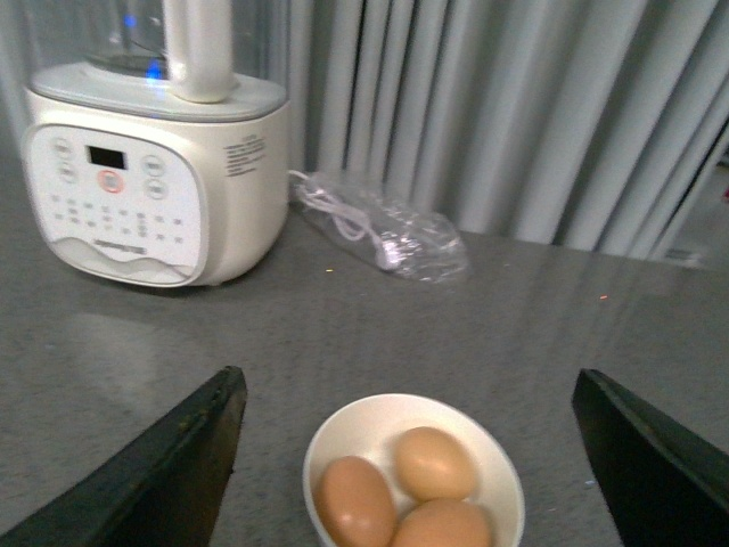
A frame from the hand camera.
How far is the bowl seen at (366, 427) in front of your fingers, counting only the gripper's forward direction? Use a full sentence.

Counting only the direction the gripper points, the bowl seen at (366, 427) is ahead of the jaw tips by 128 mm.

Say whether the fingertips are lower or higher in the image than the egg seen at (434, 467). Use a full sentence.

In the image, the fingertips appear higher than the egg seen at (434, 467).

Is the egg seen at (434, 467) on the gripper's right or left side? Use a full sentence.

Compared with the jaws, the egg seen at (434, 467) is off to the right.

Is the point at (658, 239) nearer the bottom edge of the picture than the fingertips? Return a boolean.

False.

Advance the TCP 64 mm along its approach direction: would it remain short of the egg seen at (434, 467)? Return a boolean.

true

